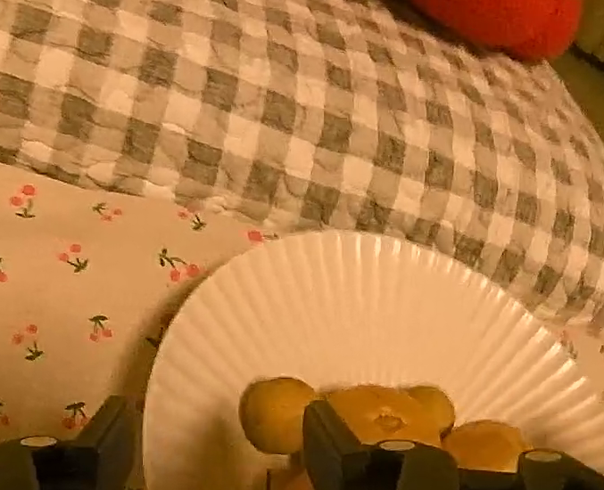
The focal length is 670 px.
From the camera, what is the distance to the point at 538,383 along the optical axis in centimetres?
28.5

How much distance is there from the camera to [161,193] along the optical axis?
30.0 centimetres

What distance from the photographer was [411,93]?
1.135 ft

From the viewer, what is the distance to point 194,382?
208mm

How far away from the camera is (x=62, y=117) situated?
0.271m

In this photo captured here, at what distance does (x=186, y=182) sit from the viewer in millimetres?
299

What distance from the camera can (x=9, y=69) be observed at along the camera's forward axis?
0.255 metres

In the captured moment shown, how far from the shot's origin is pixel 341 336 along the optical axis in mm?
267

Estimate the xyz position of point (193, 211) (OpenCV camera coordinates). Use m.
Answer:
(-0.050, -0.015, 0.301)

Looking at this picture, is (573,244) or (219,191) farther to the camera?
(573,244)

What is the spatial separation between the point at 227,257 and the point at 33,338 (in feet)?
0.303

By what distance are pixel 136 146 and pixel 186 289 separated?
68 millimetres

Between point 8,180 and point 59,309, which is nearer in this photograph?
point 59,309

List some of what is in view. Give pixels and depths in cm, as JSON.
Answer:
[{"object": "white plate", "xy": [382, 313], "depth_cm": 27.9}]

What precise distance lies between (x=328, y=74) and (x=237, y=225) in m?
0.090

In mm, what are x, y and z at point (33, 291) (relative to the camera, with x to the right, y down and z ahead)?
(-103, 18, 241)

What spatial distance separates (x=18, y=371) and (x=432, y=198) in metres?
0.212

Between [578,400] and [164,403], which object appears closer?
[164,403]
